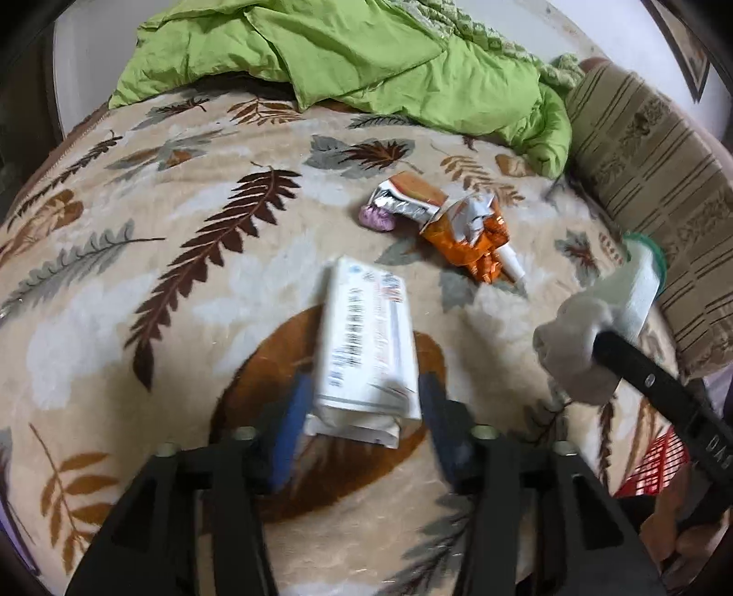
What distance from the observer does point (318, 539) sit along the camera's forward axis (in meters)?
0.102

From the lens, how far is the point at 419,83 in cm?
42.6

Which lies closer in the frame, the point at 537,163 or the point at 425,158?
the point at 425,158

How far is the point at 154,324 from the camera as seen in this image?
0.141 meters

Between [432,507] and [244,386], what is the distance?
123 millimetres

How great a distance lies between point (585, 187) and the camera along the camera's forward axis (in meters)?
0.573

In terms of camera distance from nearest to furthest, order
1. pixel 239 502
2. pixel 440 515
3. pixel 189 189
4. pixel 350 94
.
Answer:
pixel 239 502, pixel 440 515, pixel 189 189, pixel 350 94

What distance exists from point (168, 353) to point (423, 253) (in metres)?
0.212

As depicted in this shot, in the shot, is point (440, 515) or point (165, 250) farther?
point (165, 250)

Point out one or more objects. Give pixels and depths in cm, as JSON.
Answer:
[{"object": "blanket", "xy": [183, 321], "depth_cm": 14.9}, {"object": "box", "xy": [366, 330], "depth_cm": 15.4}]

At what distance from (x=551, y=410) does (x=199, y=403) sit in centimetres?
24.1

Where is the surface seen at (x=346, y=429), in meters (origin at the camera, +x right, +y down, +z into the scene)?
(-0.010, 0.062, 0.132)

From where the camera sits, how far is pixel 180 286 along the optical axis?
0.161 metres

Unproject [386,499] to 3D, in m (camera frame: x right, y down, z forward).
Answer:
(0.011, 0.101, 0.122)

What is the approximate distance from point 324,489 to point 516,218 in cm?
37.3

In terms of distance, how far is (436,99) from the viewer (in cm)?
43.8

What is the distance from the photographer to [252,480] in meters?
0.061

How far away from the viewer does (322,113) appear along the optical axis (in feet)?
1.229
